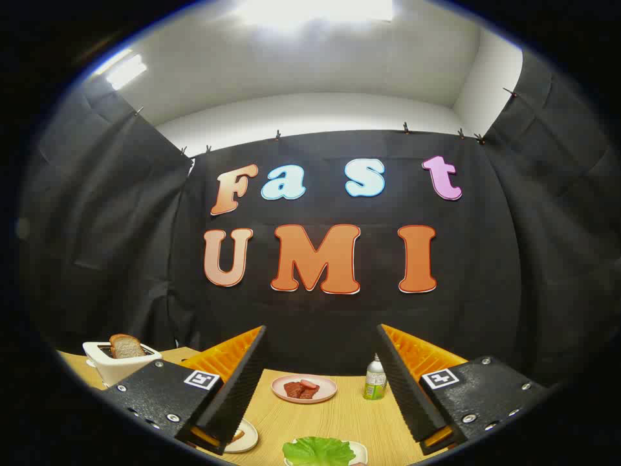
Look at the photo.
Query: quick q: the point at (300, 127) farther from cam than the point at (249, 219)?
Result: yes
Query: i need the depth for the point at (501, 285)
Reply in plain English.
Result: Measured from the camera, the point at (501, 285) is 66.8 cm away.
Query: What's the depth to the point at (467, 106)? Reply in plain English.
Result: The picture puts the point at (467, 106) at a depth of 158.2 cm.
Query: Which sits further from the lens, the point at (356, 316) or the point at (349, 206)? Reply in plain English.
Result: Measured from the camera, the farther of the point at (349, 206) and the point at (356, 316) is the point at (349, 206).
